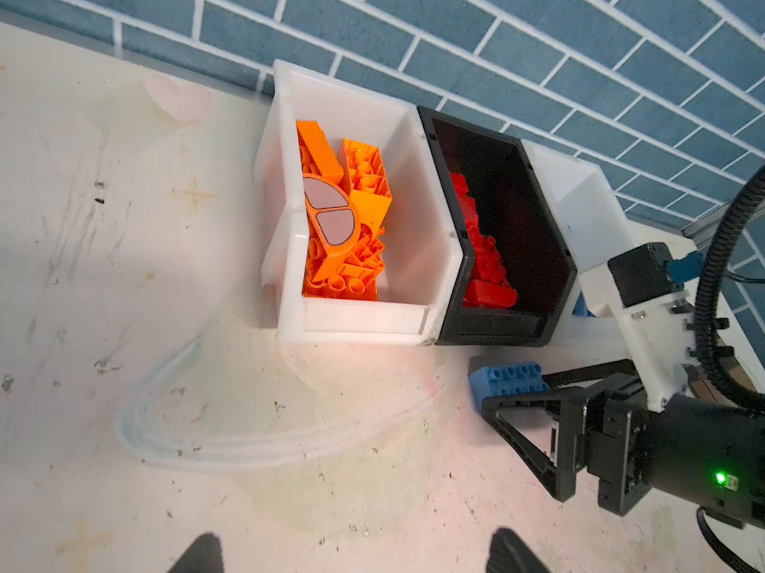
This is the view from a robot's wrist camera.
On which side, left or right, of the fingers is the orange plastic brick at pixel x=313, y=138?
That's left.
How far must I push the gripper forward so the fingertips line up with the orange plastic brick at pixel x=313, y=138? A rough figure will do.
26 cm along the approach axis.
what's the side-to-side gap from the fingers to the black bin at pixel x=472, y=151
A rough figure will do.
For the black bin at pixel x=472, y=151: 11 cm to the right.
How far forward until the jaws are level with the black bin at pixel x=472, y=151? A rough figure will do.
About 34 cm.
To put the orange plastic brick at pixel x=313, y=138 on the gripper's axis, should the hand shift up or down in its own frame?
In the gripper's frame, the vertical direction toward the orange plastic brick at pixel x=313, y=138 is up.
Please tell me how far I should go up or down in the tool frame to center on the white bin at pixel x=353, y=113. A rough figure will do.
In gripper coordinates, the vertical correction needed to align with the white bin at pixel x=353, y=113 is 7 cm up.
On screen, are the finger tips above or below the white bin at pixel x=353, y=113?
In the image, the finger tips are below the white bin at pixel x=353, y=113.
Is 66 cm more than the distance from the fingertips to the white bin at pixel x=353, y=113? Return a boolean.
true
